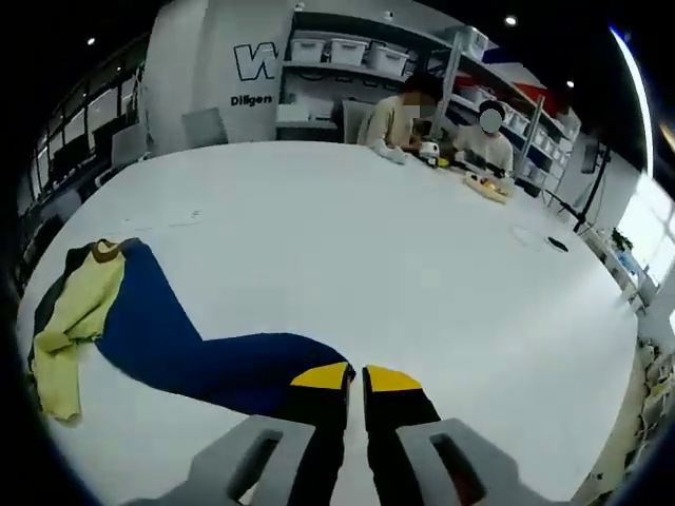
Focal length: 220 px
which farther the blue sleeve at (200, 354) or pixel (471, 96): Pixel (471, 96).
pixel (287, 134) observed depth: 1.88m.
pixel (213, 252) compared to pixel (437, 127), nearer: Pixel (213, 252).
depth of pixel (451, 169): 0.85m.
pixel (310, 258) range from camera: 0.28m.
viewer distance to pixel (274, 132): 1.56m.
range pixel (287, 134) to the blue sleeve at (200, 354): 2.25m.
